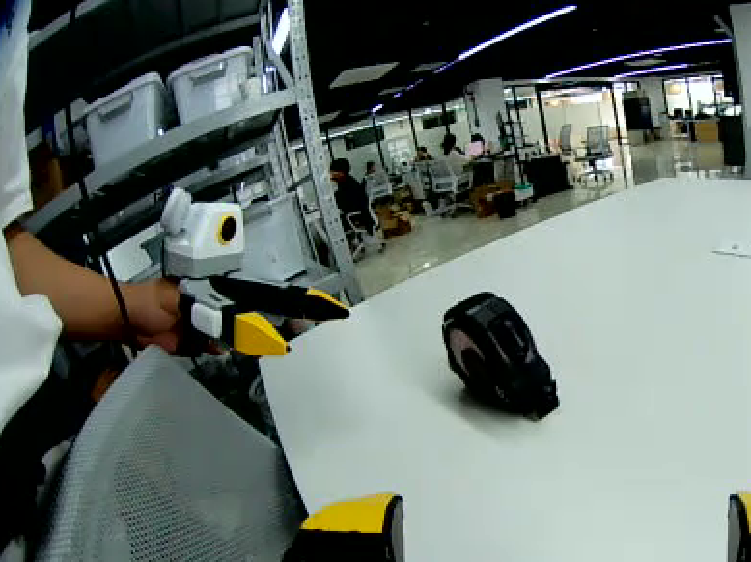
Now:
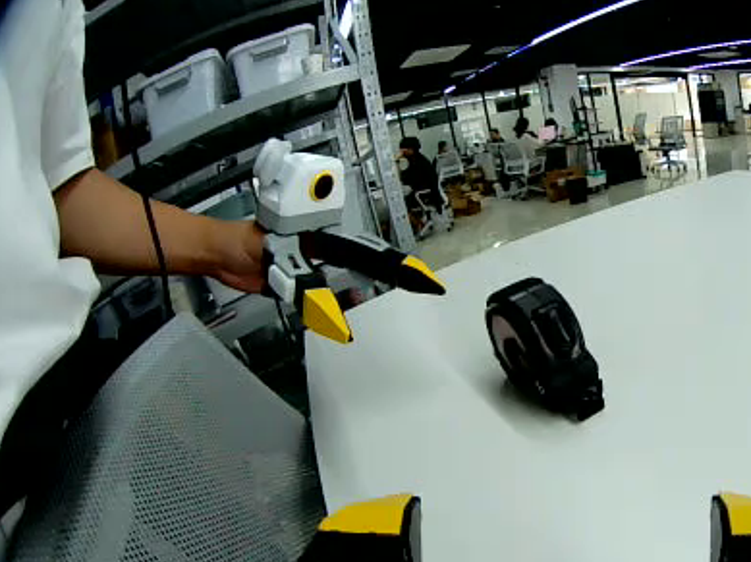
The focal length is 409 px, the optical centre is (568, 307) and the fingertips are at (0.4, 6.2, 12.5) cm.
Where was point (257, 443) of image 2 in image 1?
[236, 468]
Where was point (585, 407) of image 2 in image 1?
[543, 407]
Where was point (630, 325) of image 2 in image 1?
[578, 330]
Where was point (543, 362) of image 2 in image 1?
[501, 368]
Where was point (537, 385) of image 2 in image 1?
[497, 389]
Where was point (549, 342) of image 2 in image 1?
[505, 350]
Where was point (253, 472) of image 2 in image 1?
[237, 497]
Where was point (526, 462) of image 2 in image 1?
[494, 461]
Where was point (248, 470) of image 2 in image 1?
[232, 495]
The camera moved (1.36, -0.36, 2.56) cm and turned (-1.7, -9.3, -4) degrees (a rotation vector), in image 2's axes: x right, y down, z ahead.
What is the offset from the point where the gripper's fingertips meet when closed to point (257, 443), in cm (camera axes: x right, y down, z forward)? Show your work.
Match in image 1: (236, 468)
Lens distortion: too large to triangulate
Depth by eye ≈ 23.4 cm
Right of the camera ≈ -23.9 cm
Down from the camera ≈ 10.4 cm
From the fingertips = (right, down, depth) − fingertips = (-23.9, 10.4, 23.4) − (0.4, 6.2, 12.5) = (-24.3, 4.2, 10.9) cm
Between the fingers? no
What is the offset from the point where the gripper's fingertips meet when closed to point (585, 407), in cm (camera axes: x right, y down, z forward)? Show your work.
Match in image 1: (543, 407)
Lens distortion: too large to triangulate
Depth by eye ≈ 27.3 cm
Right of the camera = (x − centre x) × depth ÷ focal length = (585 − 568) × 27.3 ÷ 409 = 1.1 cm
Down from the camera = (y − centre y) × depth ÷ focal length = (407 − 307) × 27.3 ÷ 409 = 6.7 cm
From the fingertips = (right, down, depth) − fingertips = (1.1, 6.7, 27.3) − (0.4, 6.2, 12.5) = (0.7, 0.5, 14.8) cm
Between the fingers? no
